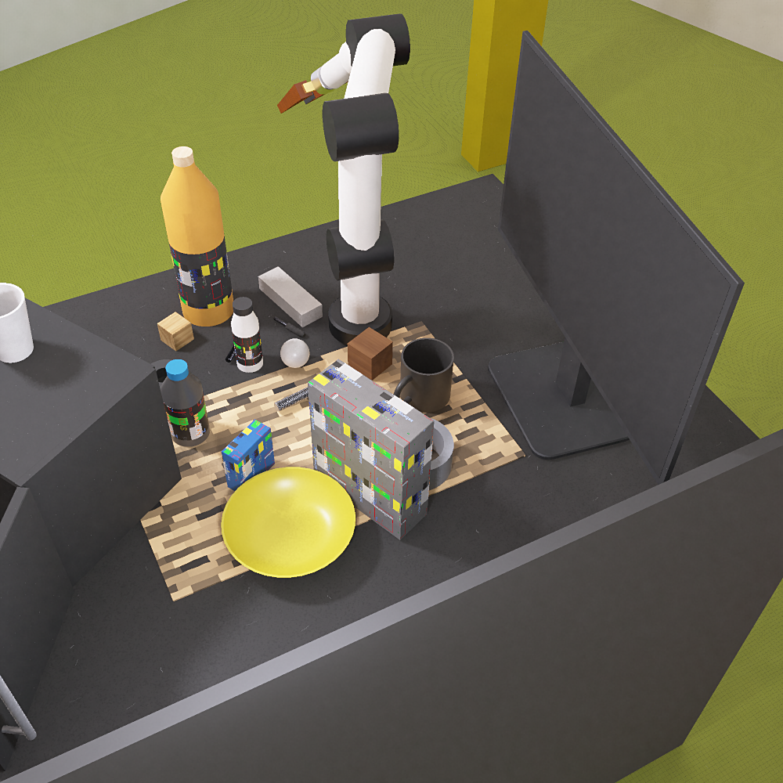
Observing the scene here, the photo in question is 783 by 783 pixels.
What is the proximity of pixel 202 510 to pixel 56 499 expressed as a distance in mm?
240

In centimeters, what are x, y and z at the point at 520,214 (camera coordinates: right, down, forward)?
(20.1, -27.6, 147.2)

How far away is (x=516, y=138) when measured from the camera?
56.07 inches

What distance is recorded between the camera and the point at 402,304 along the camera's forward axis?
163.6 cm

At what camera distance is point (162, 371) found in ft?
4.930

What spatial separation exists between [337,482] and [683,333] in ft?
1.686

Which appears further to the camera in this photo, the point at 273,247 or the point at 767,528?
the point at 273,247

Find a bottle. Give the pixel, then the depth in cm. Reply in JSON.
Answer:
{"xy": [246, 336], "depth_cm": 146.1}

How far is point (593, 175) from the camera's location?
47.72 inches

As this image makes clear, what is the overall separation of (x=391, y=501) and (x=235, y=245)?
2040 mm

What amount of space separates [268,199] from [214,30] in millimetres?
1272

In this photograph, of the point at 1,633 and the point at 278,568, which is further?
the point at 278,568

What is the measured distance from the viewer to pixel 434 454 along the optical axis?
1.409 metres

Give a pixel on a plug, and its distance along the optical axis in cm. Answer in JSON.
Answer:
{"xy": [290, 327], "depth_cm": 157.8}

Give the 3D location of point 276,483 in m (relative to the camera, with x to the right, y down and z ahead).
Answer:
(-0.164, 0.130, 1.341)

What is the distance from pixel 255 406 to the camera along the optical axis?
4.813 feet

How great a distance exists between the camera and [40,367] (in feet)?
3.937

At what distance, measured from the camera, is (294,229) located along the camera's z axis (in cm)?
319.2

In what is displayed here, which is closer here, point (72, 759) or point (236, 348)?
point (72, 759)
